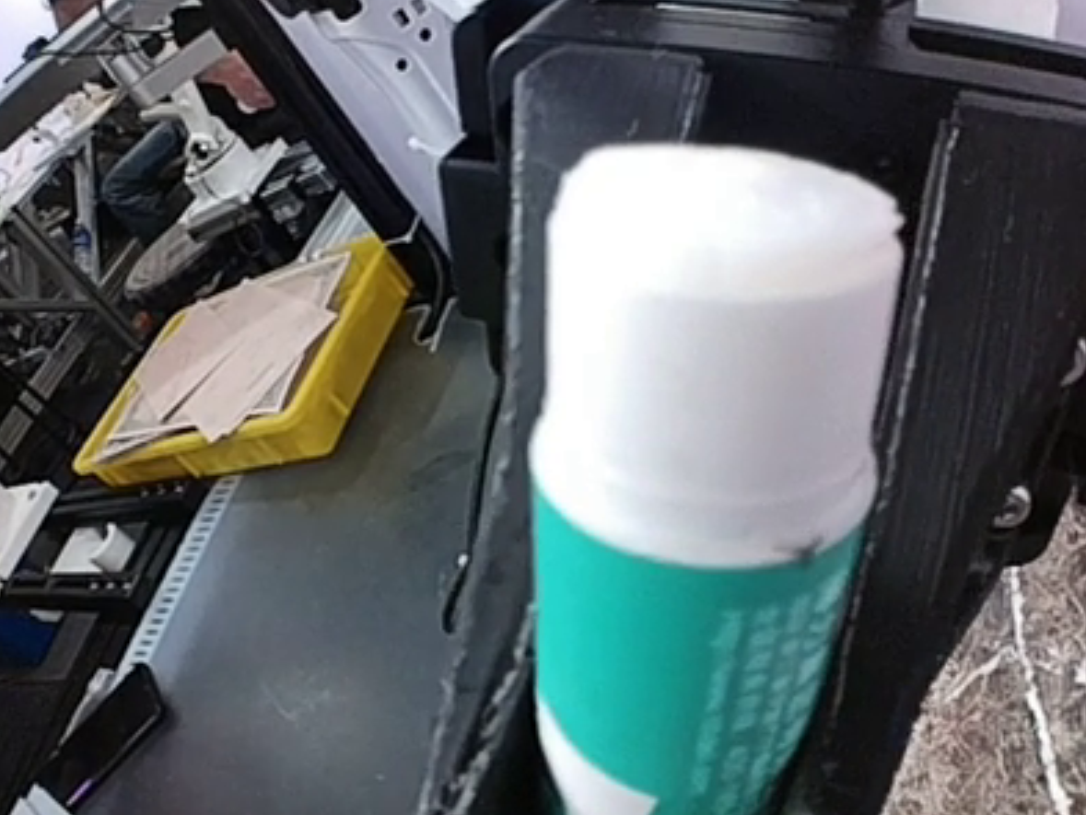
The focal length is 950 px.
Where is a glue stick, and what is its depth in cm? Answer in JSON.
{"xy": [722, 280], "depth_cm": 4.0}
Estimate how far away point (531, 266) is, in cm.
8.2
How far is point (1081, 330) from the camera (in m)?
0.073
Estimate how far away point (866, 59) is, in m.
0.091
